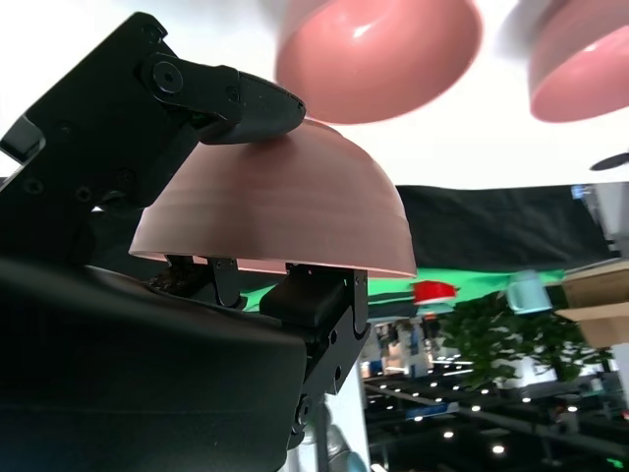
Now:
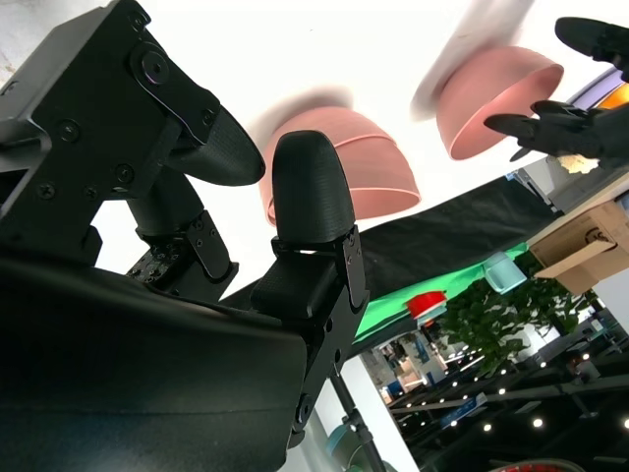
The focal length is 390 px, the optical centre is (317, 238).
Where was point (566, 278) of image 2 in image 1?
[589, 327]
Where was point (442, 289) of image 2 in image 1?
[456, 285]
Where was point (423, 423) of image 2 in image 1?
[389, 407]
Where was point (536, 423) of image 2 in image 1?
[496, 449]
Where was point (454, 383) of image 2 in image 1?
[433, 384]
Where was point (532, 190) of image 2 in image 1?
[595, 218]
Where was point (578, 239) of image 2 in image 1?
[618, 293]
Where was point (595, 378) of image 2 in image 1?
[572, 431]
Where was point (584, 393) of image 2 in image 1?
[555, 441]
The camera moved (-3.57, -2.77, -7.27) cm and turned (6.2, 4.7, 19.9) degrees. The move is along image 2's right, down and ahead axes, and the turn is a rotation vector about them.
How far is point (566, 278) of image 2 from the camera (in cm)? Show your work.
Same point in image 1: (589, 327)
Lens distortion: small
Corrected for the turn = (589, 327) rotated by (-6.2, -4.7, -19.9) degrees = (569, 275)
Shift in x = 569 − 566 = 3 px, too small to triangulate
Depth by eye ≈ 200.2 cm
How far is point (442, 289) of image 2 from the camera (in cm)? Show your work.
Same point in image 1: (456, 285)
Lens distortion: small
Corrected for the turn = (456, 285) rotated by (-6.2, -4.7, -19.9) degrees = (438, 281)
Shift in y = 281 − 289 = -8 px, too small to triangulate
Depth by eye ≈ 101.0 cm
